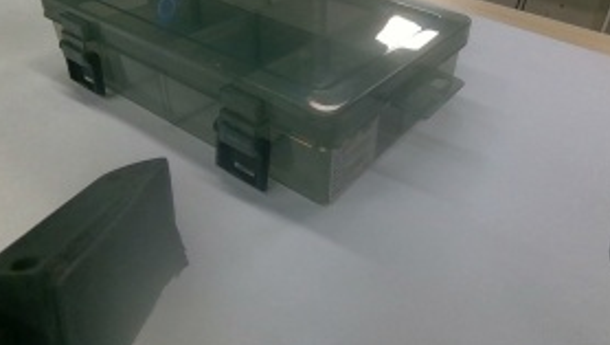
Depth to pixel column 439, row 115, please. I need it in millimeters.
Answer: Approximately 253 millimeters.
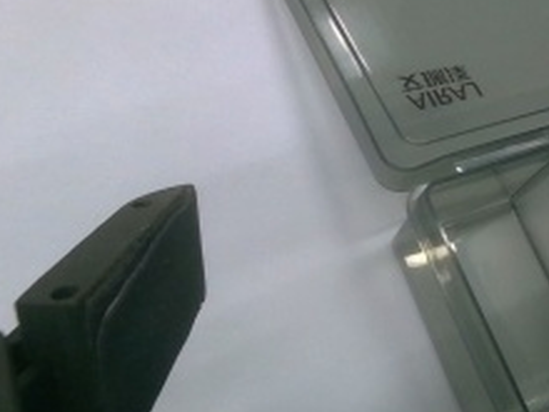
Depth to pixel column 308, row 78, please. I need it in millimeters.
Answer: Approximately 187 millimeters.
